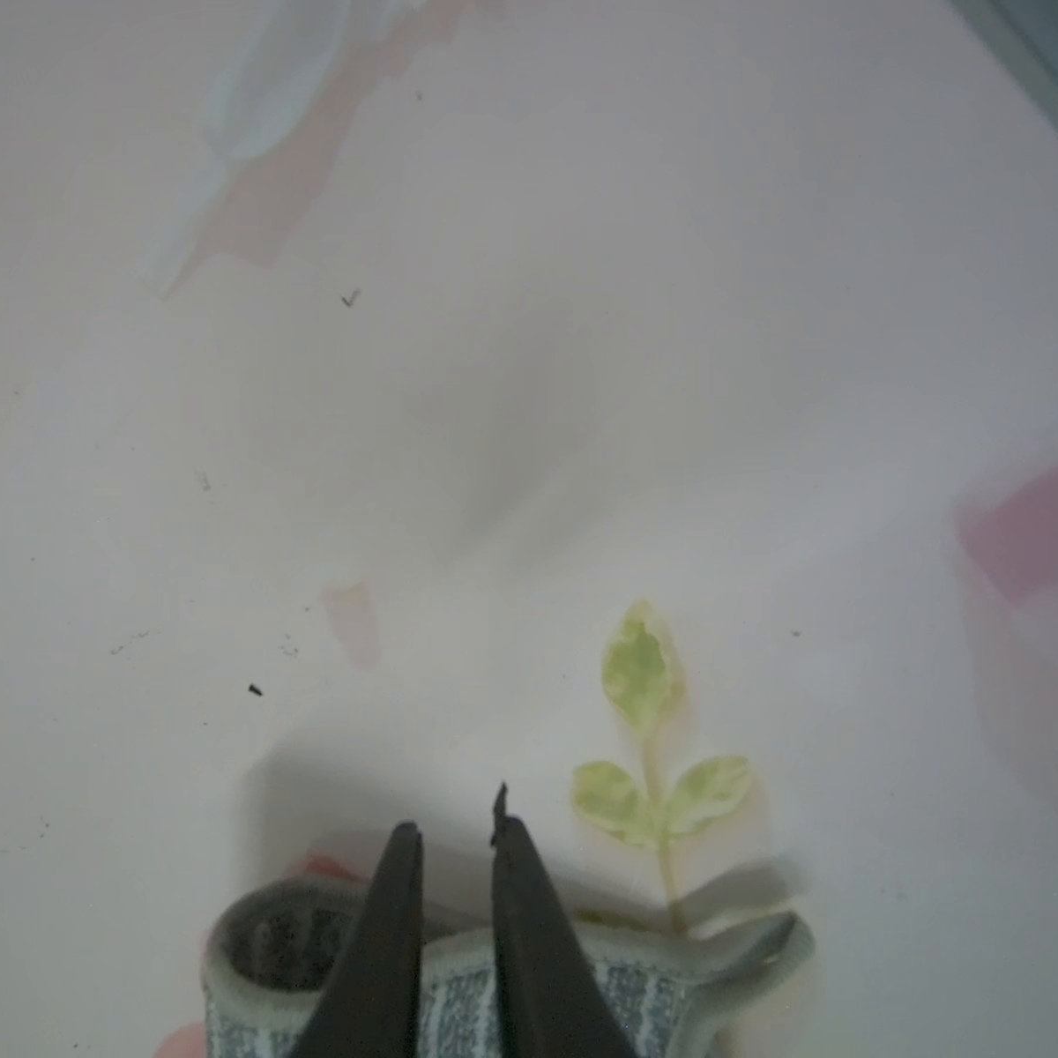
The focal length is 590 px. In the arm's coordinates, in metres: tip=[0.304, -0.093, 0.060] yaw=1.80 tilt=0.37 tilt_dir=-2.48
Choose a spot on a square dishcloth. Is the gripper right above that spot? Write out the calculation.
Square dishcloth: at (649, 999)
Spot straight below the gripper: (488, 719)
Offset right in the picture: about 0.038 m
Offset up in the picture: about -0.056 m
Picture right, in the arm's axes = (cos(yaw), sin(yaw)) = (cos(1.80), sin(1.80)) = (-0.227, 0.974)
Picture up, in the arm's axes = (-sin(yaw), cos(yaw)) = (-0.974, -0.227)
Move = offset right * picture right + offset up * picture up = 0.038 * (-0.227, 0.974) + (-0.056) * (-0.974, -0.227) = (0.046, 0.050) m
New position = tip + move = (0.304, -0.093) + (0.046, 0.050) = (0.350, -0.043) m
Distance to move = sqrt(0.046^2 + 0.050^2) = 0.068 m
Lined up (within 0.02 m)? 0.068 >= 0.02, so no
